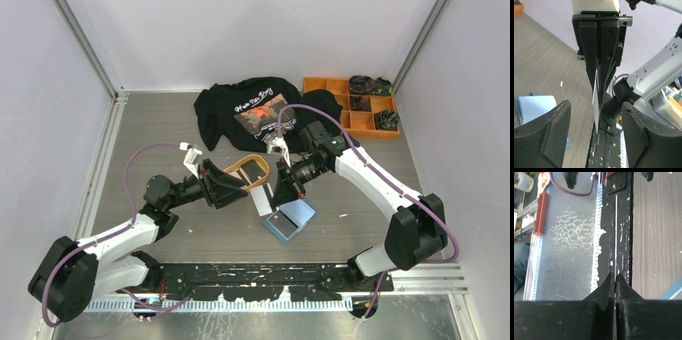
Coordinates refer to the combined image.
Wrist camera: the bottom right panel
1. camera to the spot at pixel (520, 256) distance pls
about 34 inches
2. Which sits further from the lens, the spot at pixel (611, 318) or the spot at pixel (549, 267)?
the spot at pixel (549, 267)
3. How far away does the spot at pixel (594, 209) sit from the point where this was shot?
about 19 inches
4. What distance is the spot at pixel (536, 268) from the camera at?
about 28 inches
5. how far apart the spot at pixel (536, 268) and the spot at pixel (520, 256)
about 9 inches
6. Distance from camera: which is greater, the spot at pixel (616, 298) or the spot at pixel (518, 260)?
the spot at pixel (518, 260)
